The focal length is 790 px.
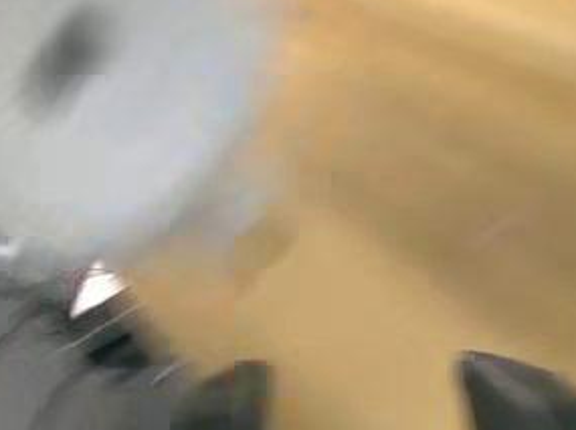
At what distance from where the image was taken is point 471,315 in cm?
32.6

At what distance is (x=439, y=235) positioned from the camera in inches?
14.18

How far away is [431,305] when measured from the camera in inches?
13.38

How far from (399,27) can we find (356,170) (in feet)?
0.335

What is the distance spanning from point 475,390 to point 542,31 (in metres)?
0.353

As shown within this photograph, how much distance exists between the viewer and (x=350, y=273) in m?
0.374

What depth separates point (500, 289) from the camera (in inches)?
12.86

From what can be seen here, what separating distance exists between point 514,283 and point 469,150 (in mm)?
82

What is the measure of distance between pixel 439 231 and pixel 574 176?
6.3 centimetres

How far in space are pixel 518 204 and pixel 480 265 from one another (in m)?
0.033

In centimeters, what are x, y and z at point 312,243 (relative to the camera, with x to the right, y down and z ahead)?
(1.2, 1.5, 39.8)

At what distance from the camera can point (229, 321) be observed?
0.396 m

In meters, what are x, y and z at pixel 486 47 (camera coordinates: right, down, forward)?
(0.102, -0.085, 0.416)

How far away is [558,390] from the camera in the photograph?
8.1cm

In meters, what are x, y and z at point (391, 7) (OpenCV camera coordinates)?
(0.061, -0.120, 0.475)

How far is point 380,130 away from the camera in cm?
42.0

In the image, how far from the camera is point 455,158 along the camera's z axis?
0.382 meters
